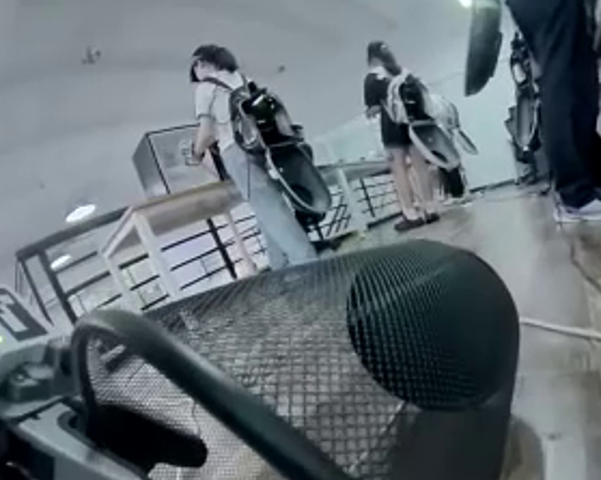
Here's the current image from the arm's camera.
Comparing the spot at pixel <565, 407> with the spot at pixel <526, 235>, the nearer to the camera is the spot at pixel <565, 407>.
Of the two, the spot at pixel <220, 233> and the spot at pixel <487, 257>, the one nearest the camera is the spot at pixel <487, 257>.
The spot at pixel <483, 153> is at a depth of 547.6 cm.
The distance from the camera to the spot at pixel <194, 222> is 299.9 cm.
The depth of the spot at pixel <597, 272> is 45.7 cm.
